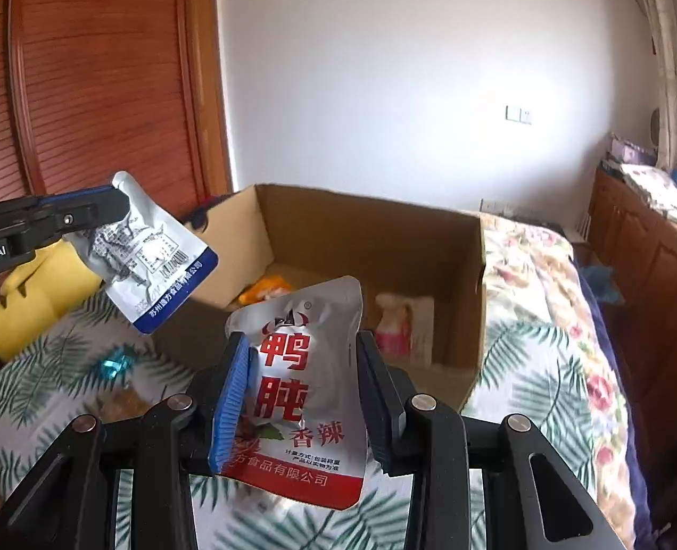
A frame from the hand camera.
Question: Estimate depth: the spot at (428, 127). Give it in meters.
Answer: 1.742 meters

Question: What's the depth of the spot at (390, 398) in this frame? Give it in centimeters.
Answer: 8.1 centimeters

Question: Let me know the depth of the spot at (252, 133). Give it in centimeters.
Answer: 209.1 centimeters

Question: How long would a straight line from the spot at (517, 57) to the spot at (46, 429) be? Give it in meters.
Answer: 2.201 meters

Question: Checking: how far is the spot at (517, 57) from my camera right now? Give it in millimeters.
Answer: 1329 millimeters

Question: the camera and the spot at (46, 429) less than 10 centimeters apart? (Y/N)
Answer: N

